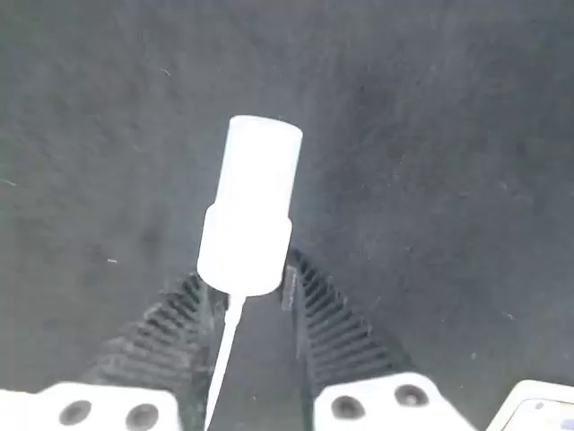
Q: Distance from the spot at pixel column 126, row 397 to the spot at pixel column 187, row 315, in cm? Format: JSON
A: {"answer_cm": 2.8}
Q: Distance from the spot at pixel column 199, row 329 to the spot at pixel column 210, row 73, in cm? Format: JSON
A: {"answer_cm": 9.1}
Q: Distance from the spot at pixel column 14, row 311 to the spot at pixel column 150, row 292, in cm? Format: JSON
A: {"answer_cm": 6.0}
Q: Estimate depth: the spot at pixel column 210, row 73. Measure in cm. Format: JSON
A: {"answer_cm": 14.4}
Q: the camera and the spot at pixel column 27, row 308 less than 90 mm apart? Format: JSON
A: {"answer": false}
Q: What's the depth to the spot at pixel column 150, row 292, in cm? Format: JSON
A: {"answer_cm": 17.8}
